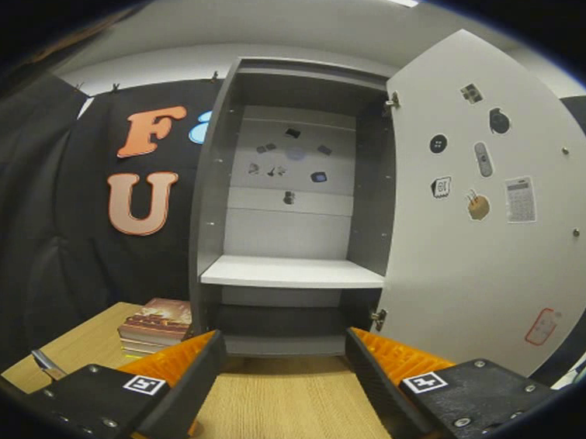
The camera depth at the spot at column 178, row 287 is 87.1 centimetres.
Along the camera's viewing axis, the spot at column 397, row 174 is 46.8 centimetres out.
The distance from the spot at column 397, row 174 to the spot at column 307, row 174 is 34.4 centimetres.
In camera coordinates, the spot at column 368, row 267 has a depth of 60.7 centimetres.
The spot at column 127, row 153 has a depth from the camera of 85.4 centimetres.
